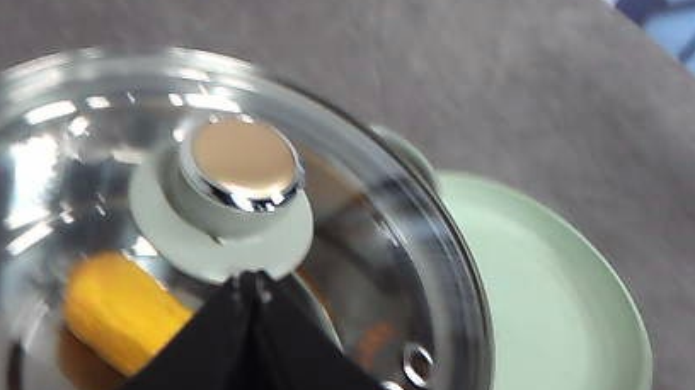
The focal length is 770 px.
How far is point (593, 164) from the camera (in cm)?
66.2
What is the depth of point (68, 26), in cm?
60.1
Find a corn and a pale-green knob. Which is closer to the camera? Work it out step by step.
Corn: at (126, 312), depth ≈ 30.6 cm
Pale-green knob: at (234, 177), depth ≈ 26.7 cm
Comparison: 26.7 < 30.6
Answer: pale-green knob
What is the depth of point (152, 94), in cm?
37.8
